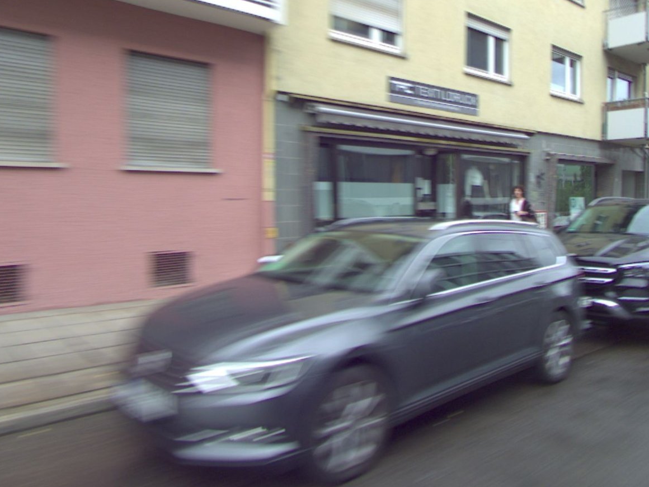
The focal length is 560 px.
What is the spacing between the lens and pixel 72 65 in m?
6.68

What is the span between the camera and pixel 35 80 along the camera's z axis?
6.50m

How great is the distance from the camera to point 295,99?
29.3 ft

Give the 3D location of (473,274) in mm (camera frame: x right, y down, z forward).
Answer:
(1182, 233, 4427)

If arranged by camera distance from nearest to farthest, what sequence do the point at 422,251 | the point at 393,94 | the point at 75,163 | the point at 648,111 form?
the point at 422,251 < the point at 75,163 < the point at 393,94 < the point at 648,111

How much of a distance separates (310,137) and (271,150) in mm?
788

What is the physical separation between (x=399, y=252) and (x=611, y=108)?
14.5m

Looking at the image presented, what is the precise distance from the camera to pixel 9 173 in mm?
6342

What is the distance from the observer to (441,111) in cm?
1143

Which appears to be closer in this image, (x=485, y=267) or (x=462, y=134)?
(x=485, y=267)

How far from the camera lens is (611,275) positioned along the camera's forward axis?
6.60 metres

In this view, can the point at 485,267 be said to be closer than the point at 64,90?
Yes

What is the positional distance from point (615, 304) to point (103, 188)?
250 inches

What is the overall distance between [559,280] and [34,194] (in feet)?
19.1

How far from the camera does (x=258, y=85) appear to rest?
8521 mm

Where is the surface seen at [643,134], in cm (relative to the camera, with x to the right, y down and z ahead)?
(926, -306, 1605)

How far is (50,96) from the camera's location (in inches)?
261

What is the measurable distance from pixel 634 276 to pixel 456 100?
6292 millimetres

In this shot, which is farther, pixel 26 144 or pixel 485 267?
pixel 26 144

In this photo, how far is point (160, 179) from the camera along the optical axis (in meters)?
7.53

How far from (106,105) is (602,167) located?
15.8m

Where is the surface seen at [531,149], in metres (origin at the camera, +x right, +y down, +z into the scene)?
(5.12, -2.25, 13.65)

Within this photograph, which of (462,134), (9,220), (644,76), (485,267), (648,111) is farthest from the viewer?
(644,76)
